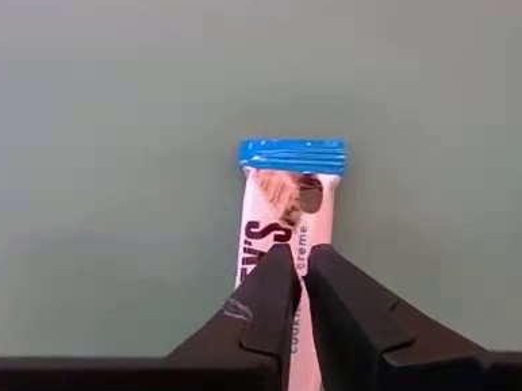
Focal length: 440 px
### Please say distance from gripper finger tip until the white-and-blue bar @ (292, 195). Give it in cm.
3.0 cm, roughly.

